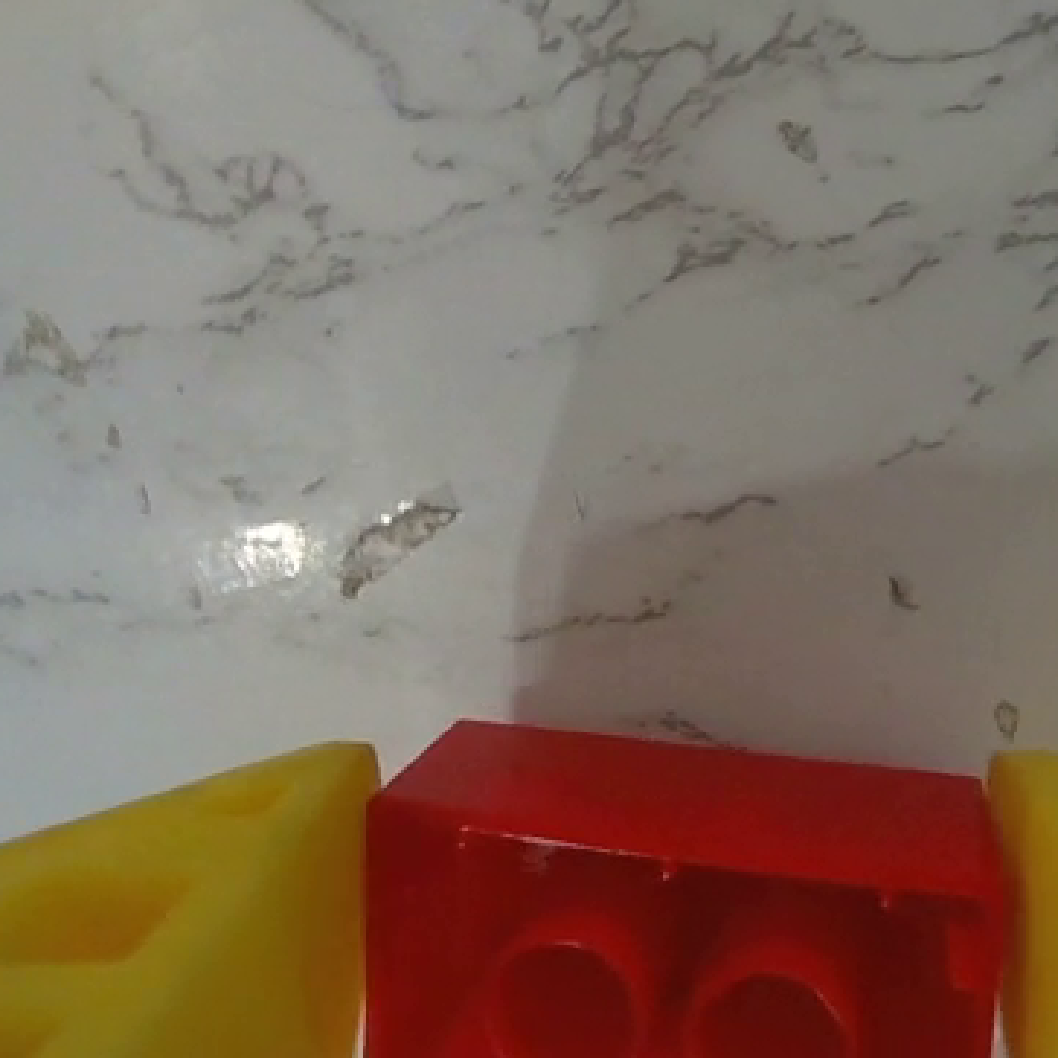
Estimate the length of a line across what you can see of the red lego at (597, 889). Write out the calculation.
Actual size ≈ 4.6 cm
Endpoints: (370, 889), (1007, 889)
Apparent size = 1007 − 370 = 637 px
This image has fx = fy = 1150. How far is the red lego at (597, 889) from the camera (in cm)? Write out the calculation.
Depth = focal length × actual size ÷ apparent size = 1150 × 4.6 ÷ 637 = 8.3 cm
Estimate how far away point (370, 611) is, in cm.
11.2
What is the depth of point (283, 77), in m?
0.111
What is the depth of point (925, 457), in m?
0.101
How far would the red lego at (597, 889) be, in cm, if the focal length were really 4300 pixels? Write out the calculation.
Depth = focal length × actual size ÷ apparent size = 4300 × 4.6 ÷ 637 = 31.1 cm
